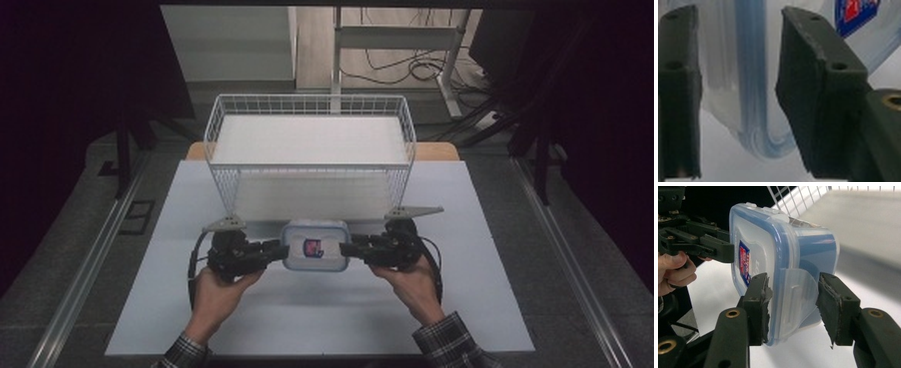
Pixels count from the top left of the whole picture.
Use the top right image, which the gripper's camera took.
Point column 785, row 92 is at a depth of 10.5cm.
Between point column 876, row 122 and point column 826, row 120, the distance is 1.4cm.
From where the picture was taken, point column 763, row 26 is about 11.1cm away.
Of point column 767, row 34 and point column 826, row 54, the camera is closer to point column 826, row 54.
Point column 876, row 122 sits 7.4cm from the camera.
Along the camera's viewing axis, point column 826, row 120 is 8.6cm out.
